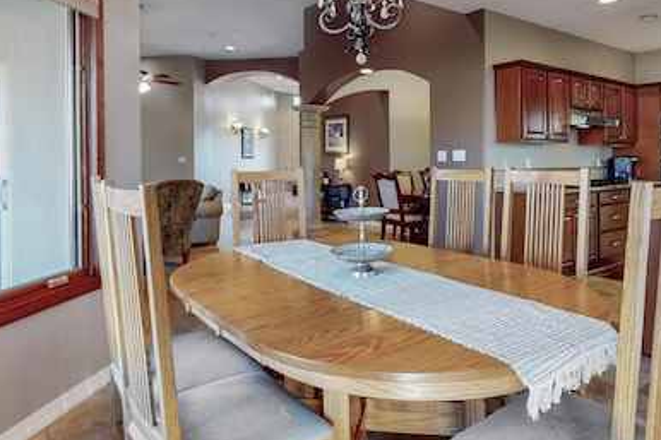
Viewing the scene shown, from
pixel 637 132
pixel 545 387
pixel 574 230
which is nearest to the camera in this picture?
pixel 545 387

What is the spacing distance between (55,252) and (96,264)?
209mm

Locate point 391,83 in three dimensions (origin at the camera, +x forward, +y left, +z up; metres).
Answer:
(9.11, -1.22, 2.73)

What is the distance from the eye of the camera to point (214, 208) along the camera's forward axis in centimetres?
633

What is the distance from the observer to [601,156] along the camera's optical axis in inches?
231

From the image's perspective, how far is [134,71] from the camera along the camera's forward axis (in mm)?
2933

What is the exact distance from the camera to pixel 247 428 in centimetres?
132

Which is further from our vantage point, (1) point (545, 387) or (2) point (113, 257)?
(2) point (113, 257)

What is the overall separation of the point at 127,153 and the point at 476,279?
7.23ft

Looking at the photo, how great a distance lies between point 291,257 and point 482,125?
3082mm

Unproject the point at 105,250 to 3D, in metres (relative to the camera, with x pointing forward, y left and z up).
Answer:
(1.36, 0.60, -0.07)

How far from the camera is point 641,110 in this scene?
220 inches

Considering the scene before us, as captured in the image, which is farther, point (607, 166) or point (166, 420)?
point (607, 166)

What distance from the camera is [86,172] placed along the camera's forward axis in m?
2.64

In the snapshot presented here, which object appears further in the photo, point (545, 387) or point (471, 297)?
point (471, 297)

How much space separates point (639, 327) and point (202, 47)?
780 centimetres

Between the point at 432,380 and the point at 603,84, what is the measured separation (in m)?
5.46

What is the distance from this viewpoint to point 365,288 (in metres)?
1.64

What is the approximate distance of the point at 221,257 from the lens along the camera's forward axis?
2204 millimetres

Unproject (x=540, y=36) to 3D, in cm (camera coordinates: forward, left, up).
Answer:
(487, -231, 201)

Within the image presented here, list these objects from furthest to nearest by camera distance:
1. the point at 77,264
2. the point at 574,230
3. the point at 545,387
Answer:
the point at 574,230, the point at 77,264, the point at 545,387

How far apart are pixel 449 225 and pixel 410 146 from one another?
698 centimetres

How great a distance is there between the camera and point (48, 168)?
2.61 metres
